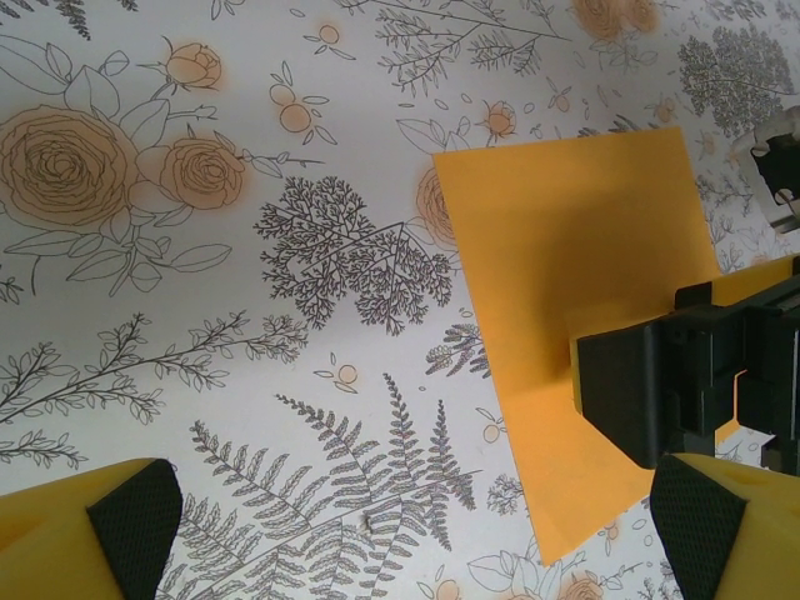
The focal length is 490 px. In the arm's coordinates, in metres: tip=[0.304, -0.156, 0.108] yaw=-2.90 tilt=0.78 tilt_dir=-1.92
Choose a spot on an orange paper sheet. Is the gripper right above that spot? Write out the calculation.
Orange paper sheet: pixel (573, 228)
Spot straight below the gripper: (287, 436)
Error right in the image ≈ 0.147 m
Error up in the image ≈ 0.097 m
Image right, in the arm's axes = (cos(yaw), sin(yaw)) = (cos(-2.90), sin(-2.90)) = (-0.971, -0.239)
Image up, in the arm's axes = (-sin(yaw), cos(yaw)) = (0.239, -0.971)
Move = error right × image right + error up × image up = 0.147 × (-0.971, -0.239) + 0.097 × (0.239, -0.971) = (-0.120, -0.129) m
New position = tip + move = (0.304, -0.156) + (-0.120, -0.129) = (0.184, -0.285) m
Length of the move = √((-0.120)² + (-0.129)²) = 0.176 m
Lined up (within 0.02 m)? 0.176 ≥ 0.02, so no
